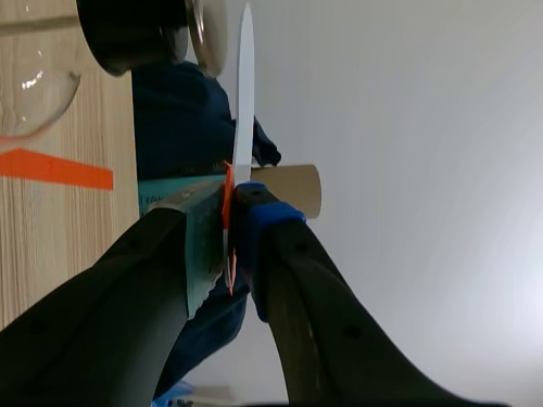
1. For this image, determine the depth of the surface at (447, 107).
The depth is 968mm.
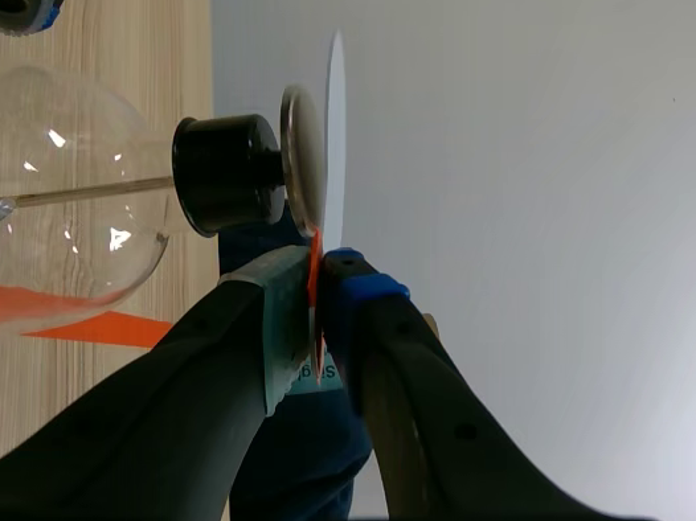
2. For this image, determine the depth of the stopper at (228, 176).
The depth is 157mm.
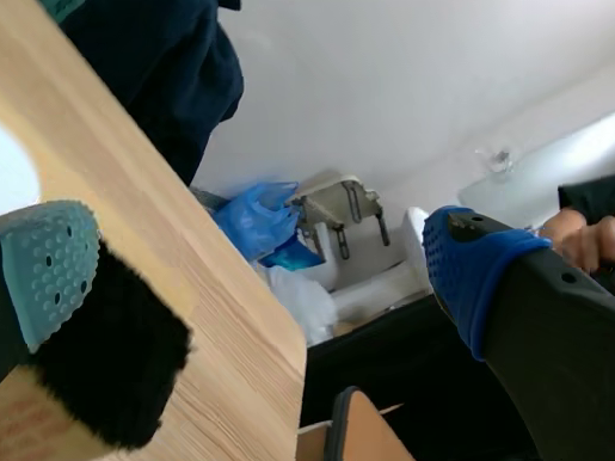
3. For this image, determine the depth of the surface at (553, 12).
The depth is 1623mm.
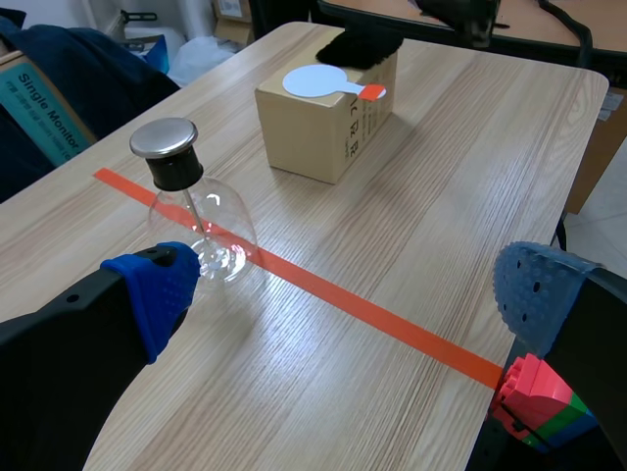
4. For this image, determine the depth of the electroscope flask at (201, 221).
The depth is 329mm.
